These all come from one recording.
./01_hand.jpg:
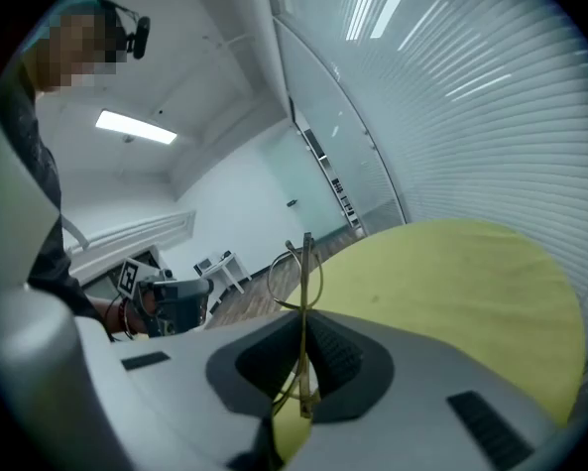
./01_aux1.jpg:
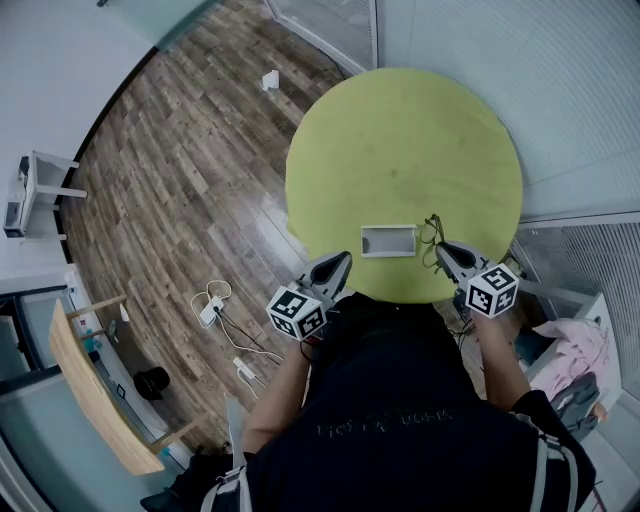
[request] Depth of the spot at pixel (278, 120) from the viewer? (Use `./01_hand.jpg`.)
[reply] 2.41 m.
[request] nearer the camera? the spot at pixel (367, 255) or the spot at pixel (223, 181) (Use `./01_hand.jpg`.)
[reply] The spot at pixel (367, 255).
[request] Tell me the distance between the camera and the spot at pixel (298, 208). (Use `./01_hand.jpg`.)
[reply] 2.78 m.
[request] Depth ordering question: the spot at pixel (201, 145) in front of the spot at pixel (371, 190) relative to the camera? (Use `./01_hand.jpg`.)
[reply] No.
